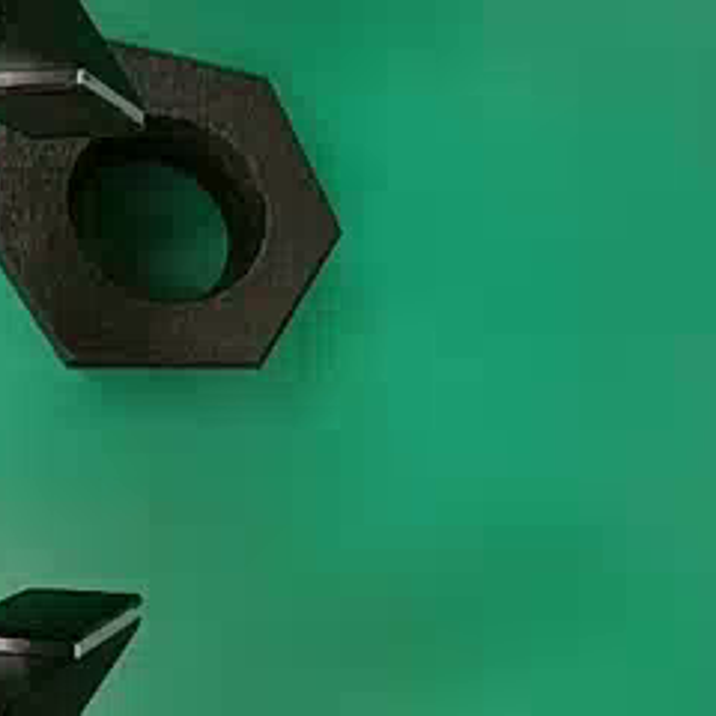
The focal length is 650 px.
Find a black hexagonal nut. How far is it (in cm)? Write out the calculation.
Pixel: (216, 135)
Edges: (31, 307), (294, 136)
Span in pixels = sqrt((294 - 31)^2 + (307 - 136)^2) = 314 px
Real span: about 8.4 cm
Depth = focal length * real span / span in pixels = 650 * 8.4 / 314 = 17.4 cm
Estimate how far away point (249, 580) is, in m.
0.235
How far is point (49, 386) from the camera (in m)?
0.202
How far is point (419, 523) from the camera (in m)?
0.272
